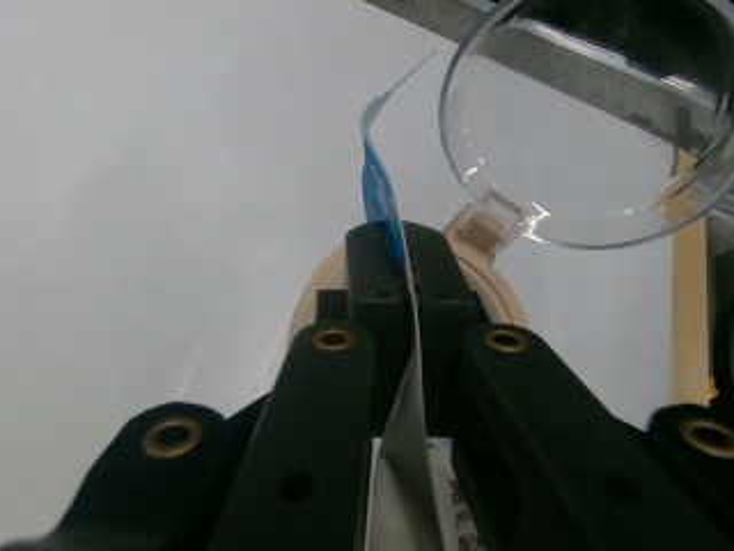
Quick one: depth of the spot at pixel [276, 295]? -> Approximately 24.8cm
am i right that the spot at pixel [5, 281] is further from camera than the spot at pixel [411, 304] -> Yes
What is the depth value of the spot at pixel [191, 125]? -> Approximately 27.1cm
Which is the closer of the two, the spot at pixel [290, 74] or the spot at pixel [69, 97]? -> The spot at pixel [69, 97]
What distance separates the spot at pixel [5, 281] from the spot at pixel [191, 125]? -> Approximately 12.0cm
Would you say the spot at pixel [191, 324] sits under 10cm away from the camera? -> No
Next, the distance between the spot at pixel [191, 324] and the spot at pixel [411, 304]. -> Approximately 17.0cm
